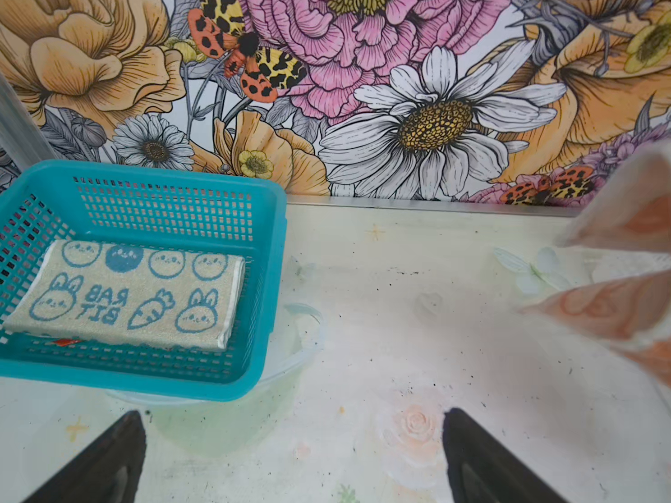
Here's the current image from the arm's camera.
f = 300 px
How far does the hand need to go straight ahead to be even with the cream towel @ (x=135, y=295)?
10.3 inches.
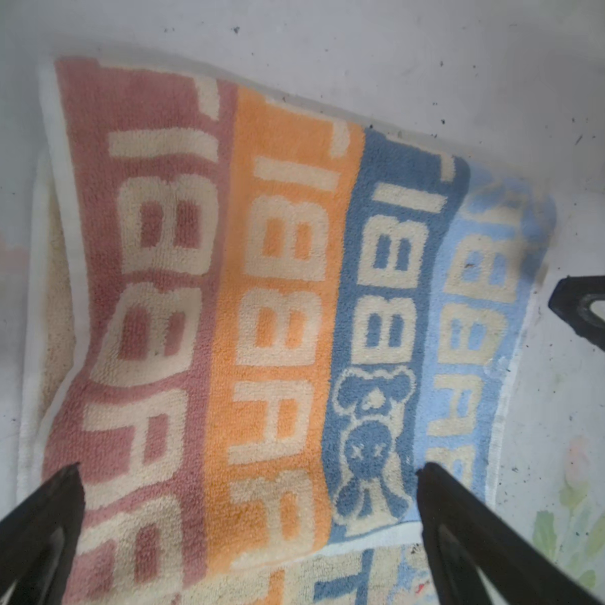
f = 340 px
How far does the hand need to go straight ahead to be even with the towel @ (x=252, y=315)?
2.9 inches.
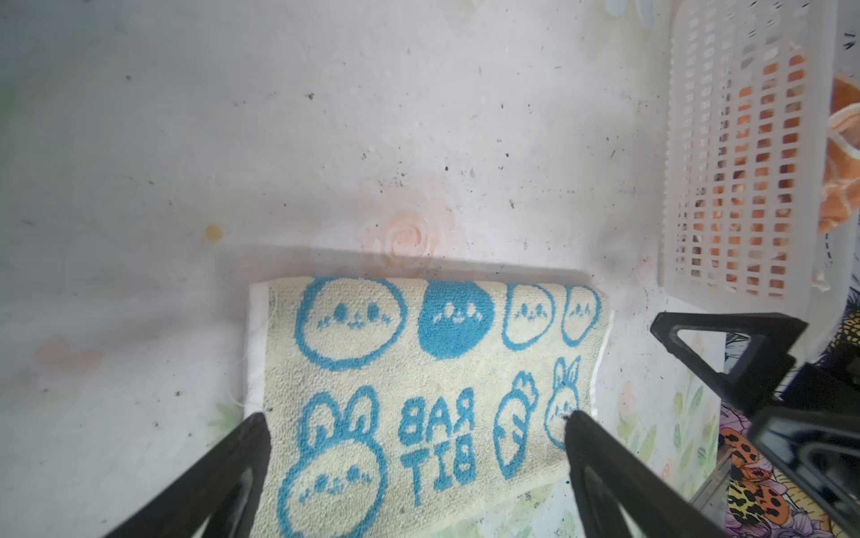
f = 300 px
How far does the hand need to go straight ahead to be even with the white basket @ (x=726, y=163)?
8.1 inches.
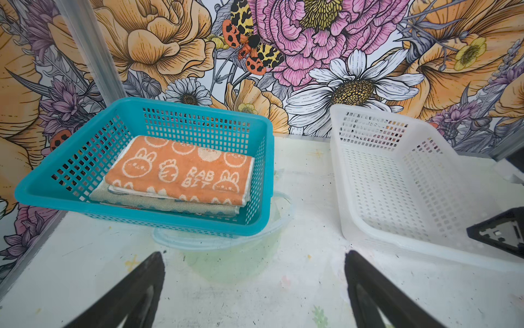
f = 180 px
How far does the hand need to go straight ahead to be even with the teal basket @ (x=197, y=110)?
14.1 inches.
